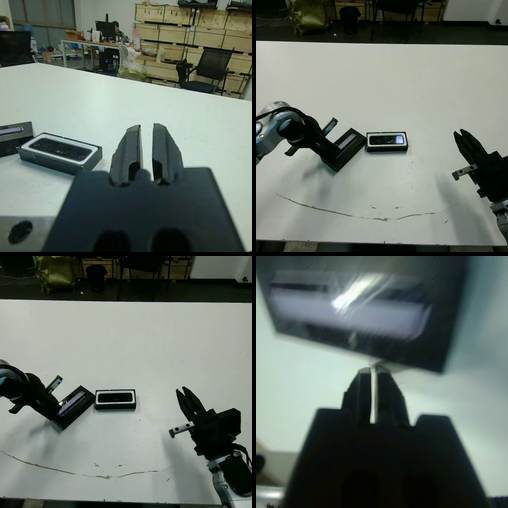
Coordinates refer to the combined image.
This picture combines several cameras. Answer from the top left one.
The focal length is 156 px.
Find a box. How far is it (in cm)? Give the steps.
Pixel: (27, 153)
Opposite edges: (22, 144), (97, 163)
Apparent span = sqrt((97 - 22)^2 + (163 - 144)^2) = 77 px
Actual span ≈ 10.8 cm
Distance from the camera = focal length * actual span / apparent span = 156 * 10.8 / 77 = 21.9 cm
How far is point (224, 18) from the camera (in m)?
2.333
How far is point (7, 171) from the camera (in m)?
0.201
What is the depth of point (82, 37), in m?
3.554
